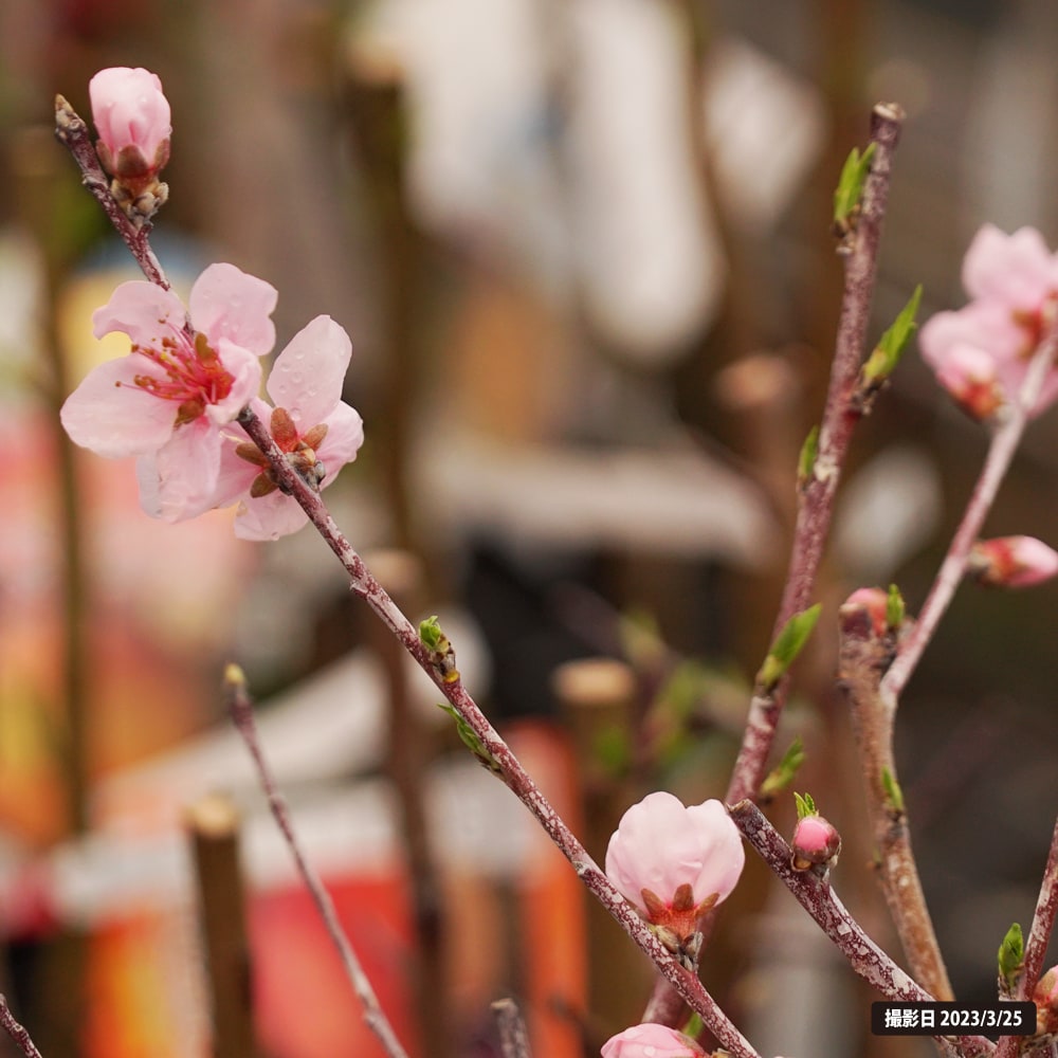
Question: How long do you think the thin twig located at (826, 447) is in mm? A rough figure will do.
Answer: My estimate is 130 mm.

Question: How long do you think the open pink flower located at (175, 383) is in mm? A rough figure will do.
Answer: My estimate is 41 mm.

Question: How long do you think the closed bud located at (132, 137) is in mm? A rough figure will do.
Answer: My estimate is 25 mm.

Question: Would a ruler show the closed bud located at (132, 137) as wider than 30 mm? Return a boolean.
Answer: False

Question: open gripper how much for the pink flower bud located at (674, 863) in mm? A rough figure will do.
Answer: About 22 mm across.

